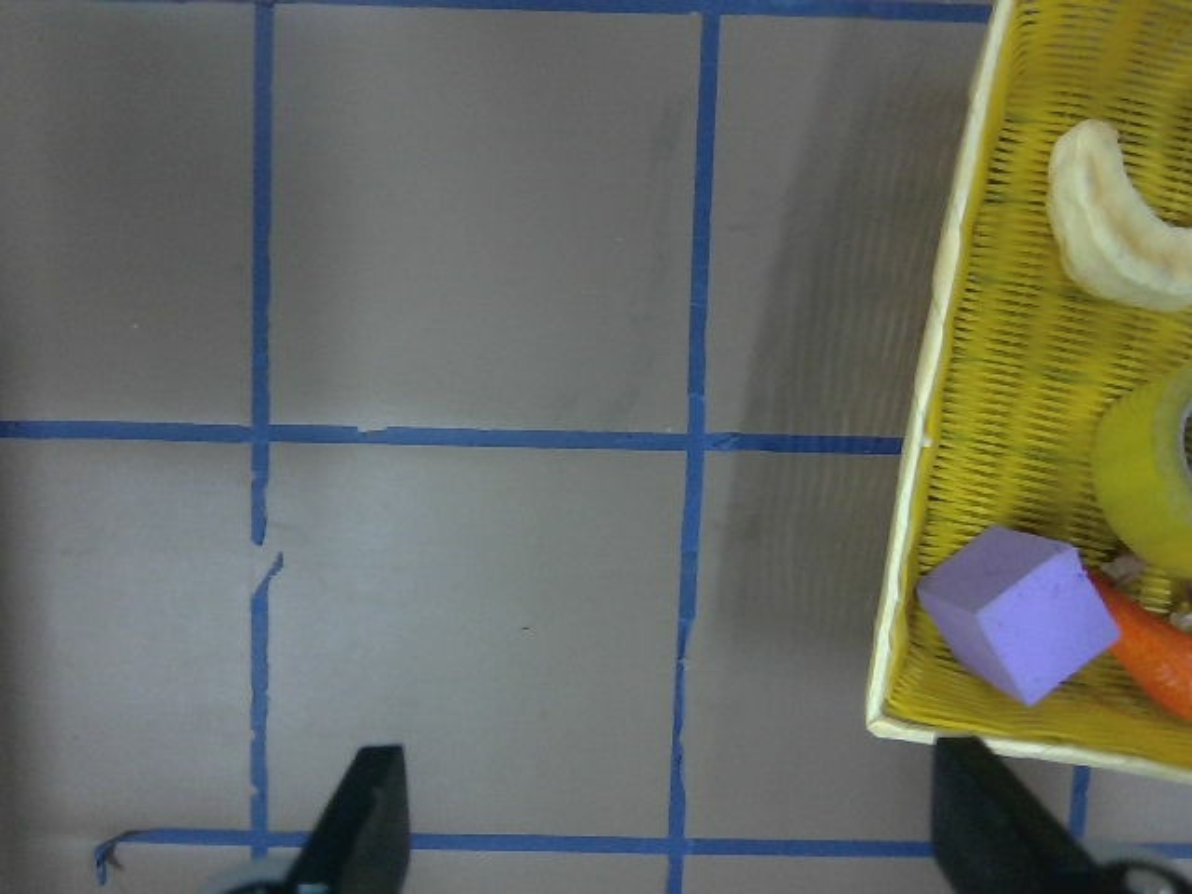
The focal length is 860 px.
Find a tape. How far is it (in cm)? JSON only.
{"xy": [1140, 447], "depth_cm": 43.0}
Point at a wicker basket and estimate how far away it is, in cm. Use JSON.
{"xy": [1025, 362], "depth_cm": 48.1}
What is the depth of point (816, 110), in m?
0.47
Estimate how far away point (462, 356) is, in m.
0.48
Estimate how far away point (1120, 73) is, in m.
0.46
